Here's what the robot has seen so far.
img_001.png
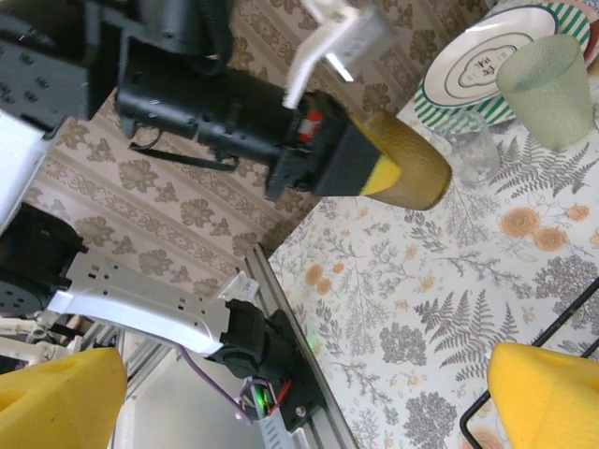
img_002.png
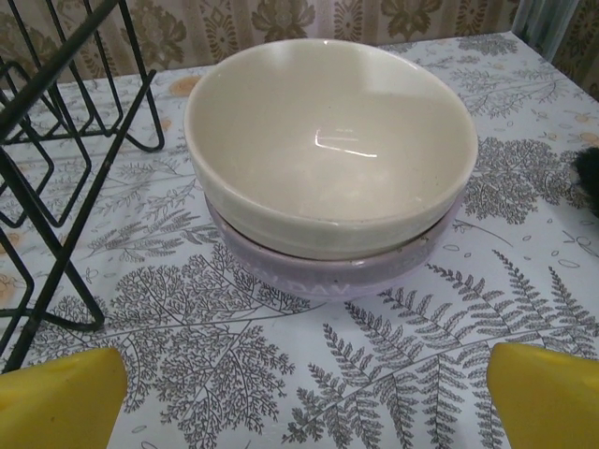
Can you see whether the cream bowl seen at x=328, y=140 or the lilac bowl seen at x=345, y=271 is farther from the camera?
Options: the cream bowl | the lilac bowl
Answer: the cream bowl
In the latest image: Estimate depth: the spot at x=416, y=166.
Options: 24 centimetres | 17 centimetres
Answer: 17 centimetres
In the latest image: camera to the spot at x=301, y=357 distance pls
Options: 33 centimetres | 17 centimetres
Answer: 17 centimetres
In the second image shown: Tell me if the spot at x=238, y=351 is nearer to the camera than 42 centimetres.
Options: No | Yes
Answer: Yes
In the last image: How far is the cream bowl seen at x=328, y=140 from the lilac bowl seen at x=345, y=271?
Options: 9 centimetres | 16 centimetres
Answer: 9 centimetres
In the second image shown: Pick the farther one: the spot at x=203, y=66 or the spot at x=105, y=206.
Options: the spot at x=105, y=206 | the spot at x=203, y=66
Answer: the spot at x=203, y=66
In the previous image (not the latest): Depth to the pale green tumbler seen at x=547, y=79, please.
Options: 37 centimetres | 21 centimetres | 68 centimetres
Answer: 37 centimetres
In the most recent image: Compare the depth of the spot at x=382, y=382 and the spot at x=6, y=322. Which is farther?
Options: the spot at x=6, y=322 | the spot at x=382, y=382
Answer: the spot at x=6, y=322
